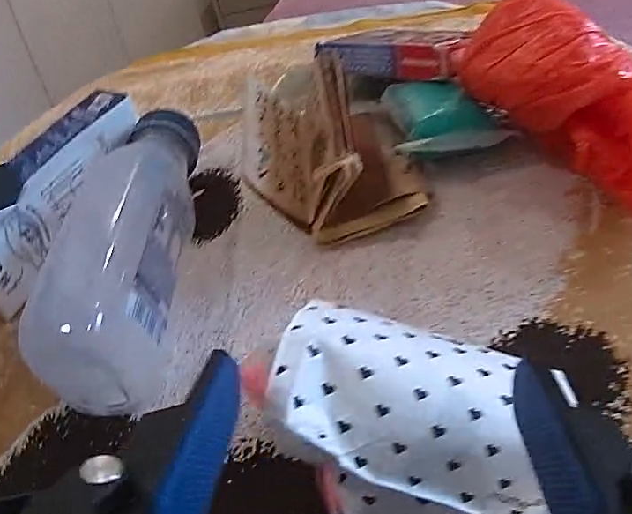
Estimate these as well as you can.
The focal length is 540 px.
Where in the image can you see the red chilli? not found
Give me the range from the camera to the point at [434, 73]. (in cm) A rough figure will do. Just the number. 25
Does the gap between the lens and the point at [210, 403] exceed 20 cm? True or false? false
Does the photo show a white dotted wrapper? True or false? true
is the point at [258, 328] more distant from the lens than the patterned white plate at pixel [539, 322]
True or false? no patterned white plate in this image
